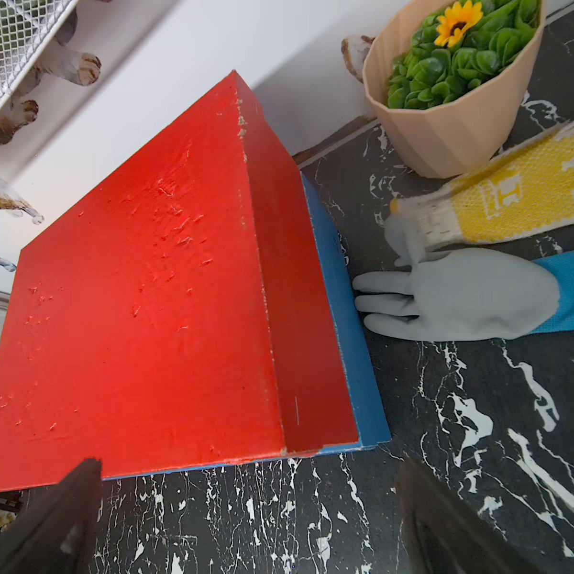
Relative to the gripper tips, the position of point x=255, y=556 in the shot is lower.
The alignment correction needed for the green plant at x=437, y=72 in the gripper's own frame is 16.1 cm right and 12.2 cm up.
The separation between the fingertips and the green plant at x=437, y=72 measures 33.8 cm.
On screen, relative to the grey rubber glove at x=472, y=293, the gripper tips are lower.
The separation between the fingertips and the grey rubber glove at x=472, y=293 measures 29.2 cm.
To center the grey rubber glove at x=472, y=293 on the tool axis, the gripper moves 20.3 cm right and 4.8 cm down.
